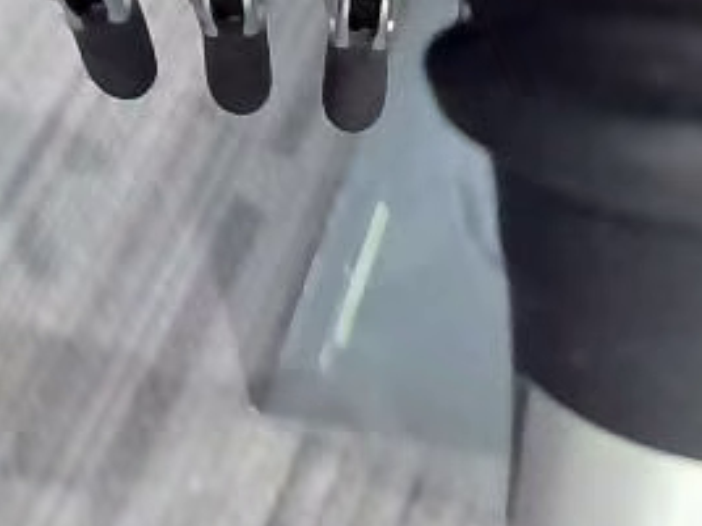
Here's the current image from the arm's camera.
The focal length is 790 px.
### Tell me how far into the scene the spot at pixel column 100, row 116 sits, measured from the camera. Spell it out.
Fifty-nine centimetres.

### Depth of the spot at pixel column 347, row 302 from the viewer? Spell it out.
Fifty-eight centimetres.

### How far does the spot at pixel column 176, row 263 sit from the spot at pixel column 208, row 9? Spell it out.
Forty-four centimetres.

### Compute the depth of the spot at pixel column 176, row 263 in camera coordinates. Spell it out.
Fifty-nine centimetres.

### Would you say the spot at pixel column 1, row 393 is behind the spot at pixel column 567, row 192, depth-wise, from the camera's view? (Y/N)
Y.

